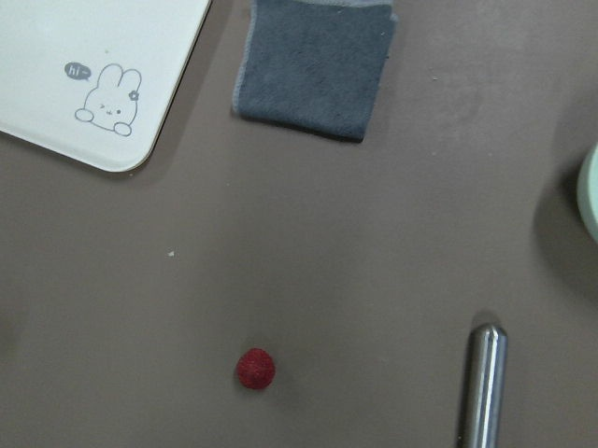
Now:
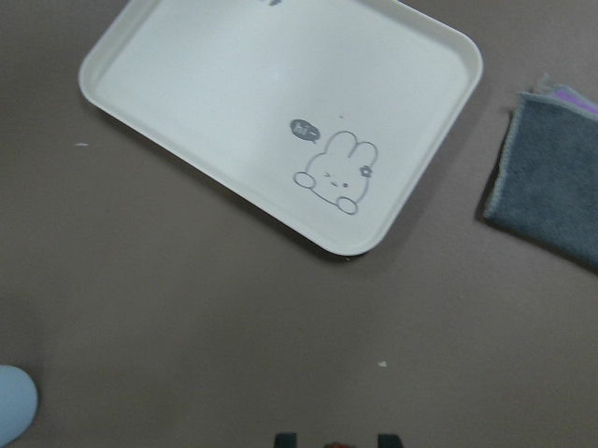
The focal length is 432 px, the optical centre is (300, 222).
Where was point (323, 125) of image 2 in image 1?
[92, 63]
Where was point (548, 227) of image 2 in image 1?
[284, 108]
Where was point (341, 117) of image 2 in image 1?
[106, 51]
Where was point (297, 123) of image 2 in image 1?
[70, 66]
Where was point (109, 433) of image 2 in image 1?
out of view
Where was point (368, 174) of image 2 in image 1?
[136, 97]
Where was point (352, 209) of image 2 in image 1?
[127, 131]
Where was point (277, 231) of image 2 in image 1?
[69, 164]
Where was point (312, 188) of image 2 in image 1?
[91, 120]
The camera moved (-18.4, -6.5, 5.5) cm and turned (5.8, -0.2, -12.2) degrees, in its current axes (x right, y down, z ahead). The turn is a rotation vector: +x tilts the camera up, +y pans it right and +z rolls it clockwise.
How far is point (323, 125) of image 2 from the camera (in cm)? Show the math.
Match in image 1: (92, 63)
Lens distortion: small
Corrected for the turn = (92, 63) rotated by (-5.8, 0.2, 12.2) degrees = (134, 73)
Parallax in x = 134 - 323 = -189 px
Pixels from centre = 134 - 300 = -166 px
Depth = (focal length · move right - pixels from centre · move ahead) / parallax = (432 · (-18.4) - (-166) · 5.5) / (-189) = (-7948.8 - (-913)) / (-189) = -7035.8 / (-189) = 37.2 cm
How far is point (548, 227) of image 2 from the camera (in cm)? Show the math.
Match in image 1: (284, 108)
Lens distortion: small
Corrected for the turn = (284, 108) rotated by (-5.8, 0.2, 12.2) degrees = (305, 153)
Parallax in x = 305 - 548 = -243 px
Pixels from centre = 305 - 300 = 5 px
Depth = (focal length · move right - pixels from centre · move ahead) / parallax = (432 · (-18.4) - 5 · 5.5) / (-243) = (-7948.8 - 27.5) / (-243) = -7976.3 / (-243) = 32.8 cm
